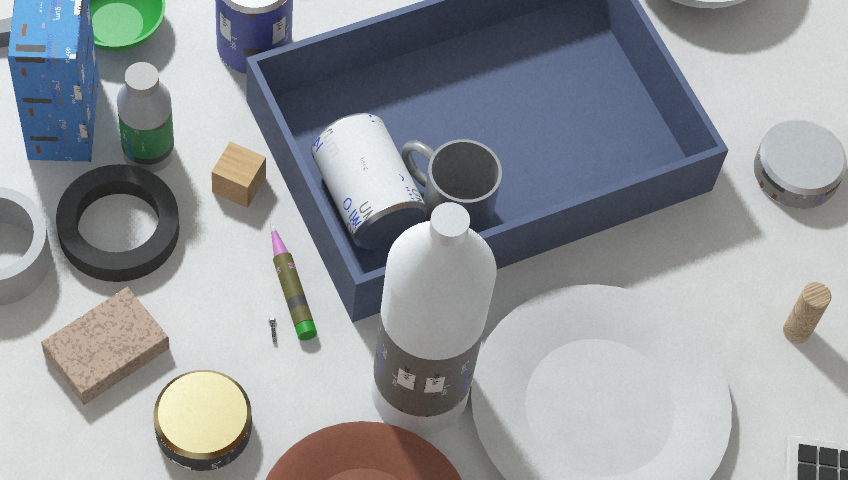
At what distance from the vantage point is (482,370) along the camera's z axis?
1.721 m

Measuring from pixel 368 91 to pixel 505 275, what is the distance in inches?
9.34

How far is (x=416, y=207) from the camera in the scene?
68.57 inches

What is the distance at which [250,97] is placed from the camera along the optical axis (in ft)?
6.026

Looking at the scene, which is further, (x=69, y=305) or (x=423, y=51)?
(x=423, y=51)

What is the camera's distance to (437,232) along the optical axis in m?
1.448

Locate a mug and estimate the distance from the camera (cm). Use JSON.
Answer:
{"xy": [458, 178], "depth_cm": 181.0}

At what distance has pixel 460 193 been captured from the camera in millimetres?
1820

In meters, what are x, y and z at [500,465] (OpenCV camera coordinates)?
(0.067, 0.198, 1.677)

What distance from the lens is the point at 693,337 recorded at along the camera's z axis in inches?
69.06

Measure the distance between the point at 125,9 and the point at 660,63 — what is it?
531mm

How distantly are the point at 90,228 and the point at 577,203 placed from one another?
453mm

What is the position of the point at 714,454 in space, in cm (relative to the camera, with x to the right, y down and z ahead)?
(25.8, 19.1, 169.9)

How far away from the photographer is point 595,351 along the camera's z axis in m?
1.752

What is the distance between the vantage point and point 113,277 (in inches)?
68.74

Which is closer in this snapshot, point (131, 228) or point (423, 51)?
point (131, 228)

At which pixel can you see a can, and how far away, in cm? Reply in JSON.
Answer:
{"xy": [203, 420], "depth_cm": 165.6}

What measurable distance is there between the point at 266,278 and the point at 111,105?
0.790 ft

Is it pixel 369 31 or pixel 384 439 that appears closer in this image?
pixel 384 439
